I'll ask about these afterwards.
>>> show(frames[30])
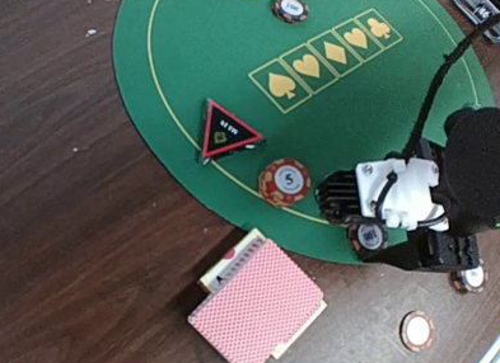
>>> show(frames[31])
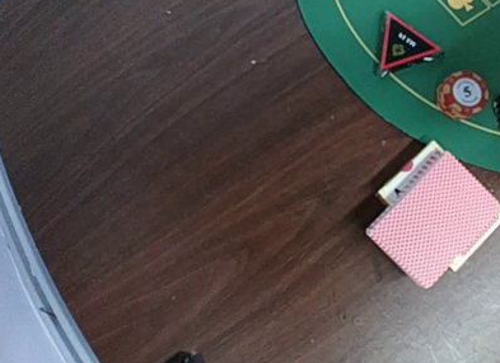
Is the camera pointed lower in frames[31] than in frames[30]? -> Yes.
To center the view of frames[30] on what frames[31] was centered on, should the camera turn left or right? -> Left.
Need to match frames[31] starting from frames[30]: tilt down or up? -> Down.
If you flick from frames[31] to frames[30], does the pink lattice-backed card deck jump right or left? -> Left.
